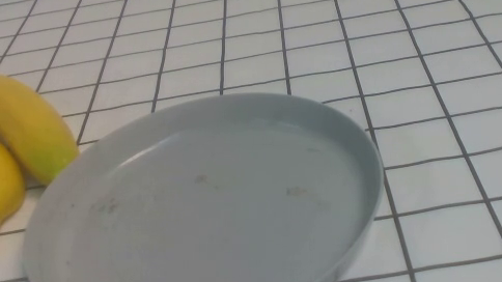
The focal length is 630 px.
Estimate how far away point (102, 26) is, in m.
0.567
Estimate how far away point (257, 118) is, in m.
0.405
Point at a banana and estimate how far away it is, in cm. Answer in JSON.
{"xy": [37, 136], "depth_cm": 38.5}
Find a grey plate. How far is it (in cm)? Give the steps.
Location: (218, 212)
Opposite edges: (30, 280), (380, 163)
Span in the image = √((380 - 30)² + (280 - 163)²) = 369 px
Physical span ≈ 18.5 cm
Distance = focal length × physical span / span in the image = 630 × 18.5 / 369 = 31.6 cm
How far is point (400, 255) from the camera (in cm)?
30.9
